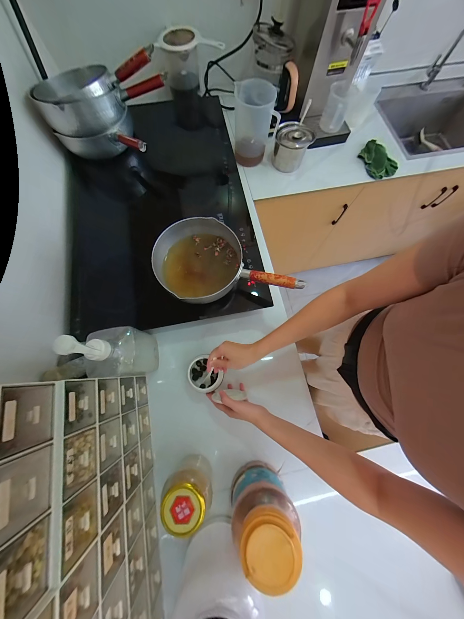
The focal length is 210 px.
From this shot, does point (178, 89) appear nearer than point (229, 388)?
No

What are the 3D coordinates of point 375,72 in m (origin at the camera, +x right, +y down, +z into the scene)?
(0.702, -1.158, 1.005)

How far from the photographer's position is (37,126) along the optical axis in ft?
2.03

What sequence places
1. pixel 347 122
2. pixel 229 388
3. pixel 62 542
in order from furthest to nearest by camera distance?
pixel 347 122
pixel 229 388
pixel 62 542

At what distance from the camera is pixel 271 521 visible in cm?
35.7

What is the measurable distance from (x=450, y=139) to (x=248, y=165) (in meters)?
1.32

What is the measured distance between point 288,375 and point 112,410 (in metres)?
0.45

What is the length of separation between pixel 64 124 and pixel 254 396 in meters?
0.97

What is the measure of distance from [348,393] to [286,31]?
3.979 ft

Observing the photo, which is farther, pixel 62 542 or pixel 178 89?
pixel 178 89

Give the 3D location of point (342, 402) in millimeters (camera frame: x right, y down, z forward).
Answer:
(255, 214, 473)

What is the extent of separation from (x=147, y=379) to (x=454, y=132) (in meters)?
2.02

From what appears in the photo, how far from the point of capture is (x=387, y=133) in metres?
0.90

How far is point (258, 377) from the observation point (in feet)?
2.00

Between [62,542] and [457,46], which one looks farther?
[457,46]

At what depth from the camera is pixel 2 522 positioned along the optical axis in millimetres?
199

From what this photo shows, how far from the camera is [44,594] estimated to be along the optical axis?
0.23 metres

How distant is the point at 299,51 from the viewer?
0.81 metres

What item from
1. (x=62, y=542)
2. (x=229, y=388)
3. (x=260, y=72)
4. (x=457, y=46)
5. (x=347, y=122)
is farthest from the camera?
(x=457, y=46)

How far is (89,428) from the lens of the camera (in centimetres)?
33.9

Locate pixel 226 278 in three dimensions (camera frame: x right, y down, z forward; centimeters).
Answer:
(-1.5, -8.5, 56.5)

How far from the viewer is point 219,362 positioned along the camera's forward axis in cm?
48.8

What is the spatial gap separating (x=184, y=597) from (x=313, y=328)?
0.58 meters
